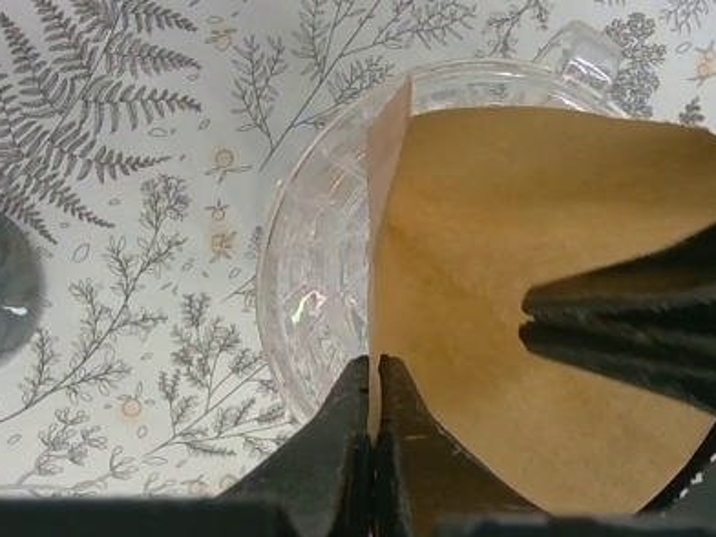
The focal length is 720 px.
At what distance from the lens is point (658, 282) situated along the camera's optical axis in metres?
0.117

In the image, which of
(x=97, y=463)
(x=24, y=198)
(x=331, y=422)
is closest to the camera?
(x=331, y=422)

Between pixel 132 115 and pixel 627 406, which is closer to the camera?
pixel 627 406

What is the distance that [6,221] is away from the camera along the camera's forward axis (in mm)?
342

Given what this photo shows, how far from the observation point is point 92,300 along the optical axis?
0.357 meters

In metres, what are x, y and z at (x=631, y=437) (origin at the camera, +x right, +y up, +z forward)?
(0.061, -0.038, 0.157)

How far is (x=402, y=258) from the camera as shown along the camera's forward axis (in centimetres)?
15.5

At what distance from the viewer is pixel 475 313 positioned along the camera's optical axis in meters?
0.161

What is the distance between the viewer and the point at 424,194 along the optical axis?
15.3cm

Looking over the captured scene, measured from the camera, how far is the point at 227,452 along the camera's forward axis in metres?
0.378

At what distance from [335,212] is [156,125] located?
0.097m

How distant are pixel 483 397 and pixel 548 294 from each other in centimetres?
3.4

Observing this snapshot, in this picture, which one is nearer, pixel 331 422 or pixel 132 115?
pixel 331 422

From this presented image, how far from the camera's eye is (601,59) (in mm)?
380

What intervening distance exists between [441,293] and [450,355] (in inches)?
0.55

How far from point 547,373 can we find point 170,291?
24.3cm

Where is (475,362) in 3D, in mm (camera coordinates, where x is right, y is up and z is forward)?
(26, -21, 158)

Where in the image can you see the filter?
[519,280]
